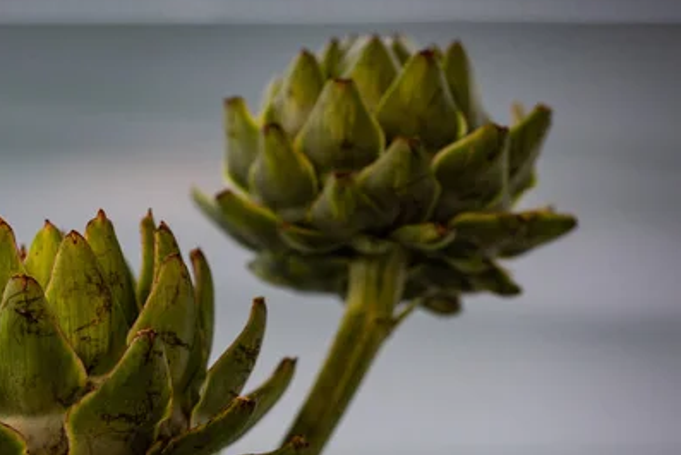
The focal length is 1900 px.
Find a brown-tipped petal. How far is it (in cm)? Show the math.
Position in the image: (86, 306)
Edges: (64, 237), (105, 371)
Size in pixels = √((105 - 64)² + (371 - 237)²) = 140 px
Real size ≈ 3.2 cm
Distance from the camera = focal length × real size / size in pixels = 1900 × 3.2 / 140 = 43.4 cm
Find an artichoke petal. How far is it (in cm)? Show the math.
Position in the image: (201, 330)
Edges: (189, 412), (201, 251)
Size in pixels = √((201 - 189)² + (412 - 251)²) = 161 px
Real size ≈ 3.9 cm
Distance from the camera = focal length × real size / size in pixels = 1900 × 3.9 / 161 = 46.0 cm
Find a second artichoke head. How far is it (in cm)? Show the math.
Position in the image: (381, 174)
Edges: (227, 153), (573, 218)
Size in pixels = √((573 - 227)² + (218 - 153)²) = 352 px
Real size ≈ 9.8 cm
Distance from the camera = focal length × real size / size in pixels = 1900 × 9.8 / 352 = 52.9 cm
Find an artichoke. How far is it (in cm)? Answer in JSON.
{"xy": [47, 392], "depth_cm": 42.6}
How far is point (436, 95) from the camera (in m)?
0.519
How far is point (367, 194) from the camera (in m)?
0.516
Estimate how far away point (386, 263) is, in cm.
54.0
